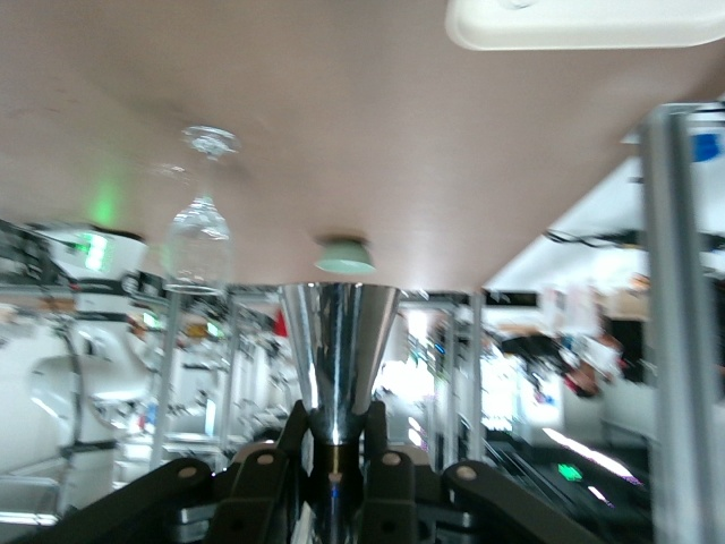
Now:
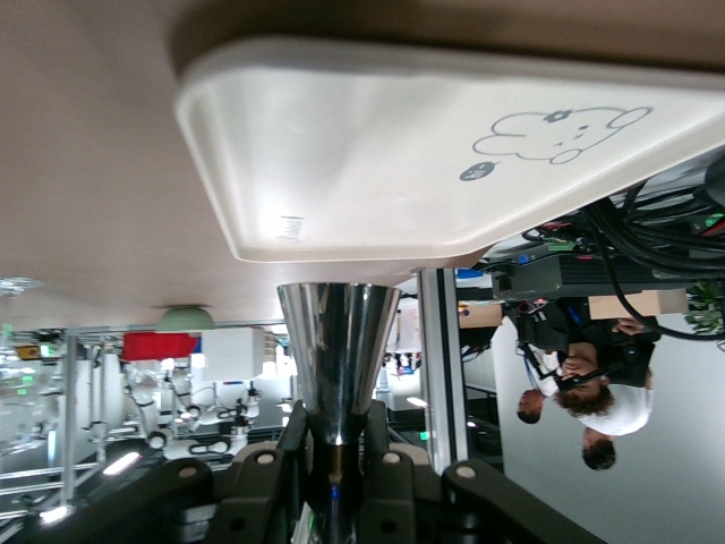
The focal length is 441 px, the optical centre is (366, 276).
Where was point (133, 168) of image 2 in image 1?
out of view
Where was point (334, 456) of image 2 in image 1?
moved
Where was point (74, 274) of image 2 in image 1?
[270, 123]
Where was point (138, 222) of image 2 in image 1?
out of view
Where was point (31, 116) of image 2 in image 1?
out of view
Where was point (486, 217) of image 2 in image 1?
out of view
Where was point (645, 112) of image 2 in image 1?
out of view
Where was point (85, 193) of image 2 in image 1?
out of view
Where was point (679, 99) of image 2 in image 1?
out of view
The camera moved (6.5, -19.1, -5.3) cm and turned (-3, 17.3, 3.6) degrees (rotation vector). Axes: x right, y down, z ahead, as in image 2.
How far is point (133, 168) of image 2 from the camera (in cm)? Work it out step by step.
Same point in image 1: out of view, so can't triangulate
Depth by eye ≈ 21.3 cm
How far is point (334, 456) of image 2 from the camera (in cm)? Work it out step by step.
Same point in image 1: it moved, so can't triangulate
Depth by eye ≈ 12.8 cm
